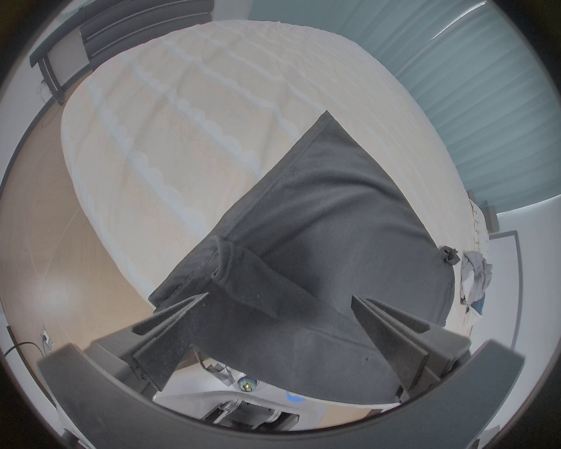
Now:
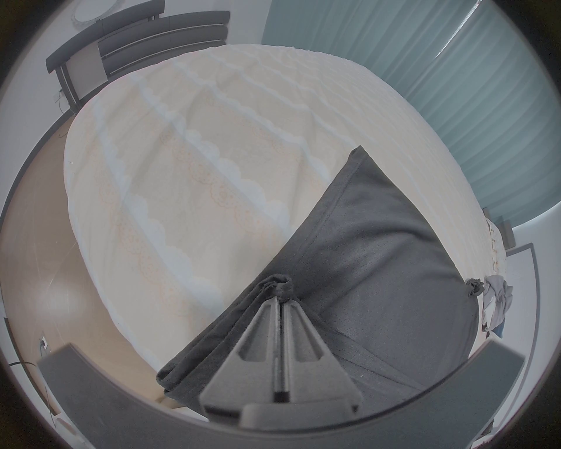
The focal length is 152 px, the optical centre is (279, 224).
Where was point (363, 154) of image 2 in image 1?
[329, 117]
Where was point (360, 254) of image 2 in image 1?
[321, 195]
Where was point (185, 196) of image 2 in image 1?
[178, 149]
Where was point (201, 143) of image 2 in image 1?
[189, 110]
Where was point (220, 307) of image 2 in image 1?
[204, 229]
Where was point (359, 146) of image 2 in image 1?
[326, 111]
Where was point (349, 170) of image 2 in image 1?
[316, 131]
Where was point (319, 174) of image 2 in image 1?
[288, 132]
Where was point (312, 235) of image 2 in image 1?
[278, 177]
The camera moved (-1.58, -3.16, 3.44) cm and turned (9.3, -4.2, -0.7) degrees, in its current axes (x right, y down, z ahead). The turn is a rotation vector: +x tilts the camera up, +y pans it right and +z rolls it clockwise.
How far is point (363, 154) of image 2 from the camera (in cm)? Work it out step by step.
In image 1: (329, 117)
Lens distortion: too large to triangulate
Depth by eye ≈ 15.7 cm
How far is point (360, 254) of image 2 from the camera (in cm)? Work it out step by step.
In image 1: (321, 195)
Lens distortion: too large to triangulate
Depth by eye ≈ 12.4 cm
